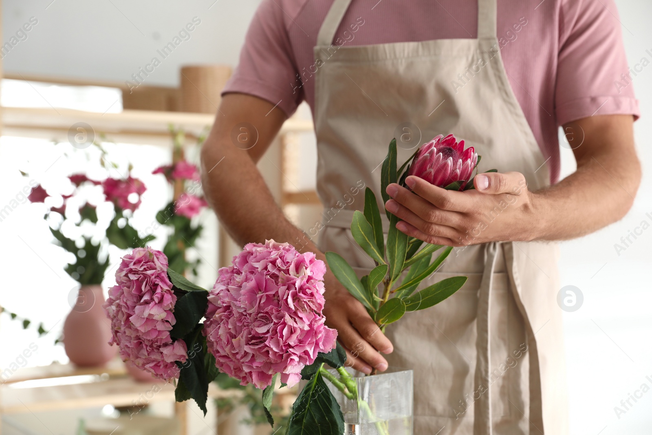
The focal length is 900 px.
**Question:** Do you know how wide the pink ceramic vase seen at (88, 329) is, in m?
**Answer:** 0.12

**Question:** Longest side of the pink ceramic vase seen at (88, 329) — how long, in m?
**Answer:** 0.20

**Question:** How far is the pink ceramic vase seen at (88, 329) to the green leaf seen at (195, 369), in m?
**Answer:** 1.35

